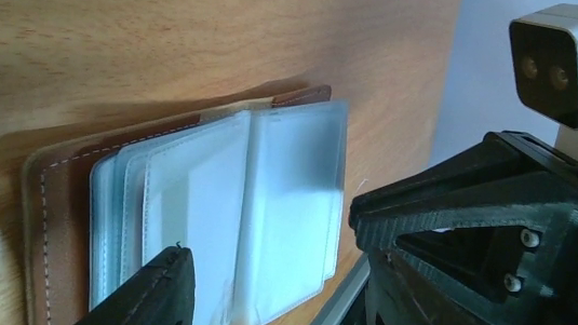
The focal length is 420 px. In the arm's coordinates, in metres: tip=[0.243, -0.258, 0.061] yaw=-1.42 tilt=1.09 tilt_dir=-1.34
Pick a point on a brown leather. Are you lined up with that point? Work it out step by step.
Brown leather: at (56, 173)
Where the gripper would land if lowered vertically: (153, 222)
Offset right in the image ≈ -0.017 m
Offset up in the image ≈ 0.020 m
Image right, in the arm's axes = (cos(yaw), sin(yaw)) = (cos(-1.42), sin(-1.42)) = (0.150, -0.989)
Image up, in the arm's axes = (-sin(yaw), cos(yaw)) = (0.989, 0.150)
Move = offset right × image right + offset up × image up = -0.017 × (0.150, -0.989) + 0.020 × (0.989, 0.150) = (0.017, 0.020) m
Goal = tip + move = (0.243, -0.258) + (0.017, 0.020) = (0.260, -0.238) m
Length of the move = √(0.017² + 0.020²) = 0.026 m
Lined up (within 0.02 m)? 0.026 ≥ 0.02, so no
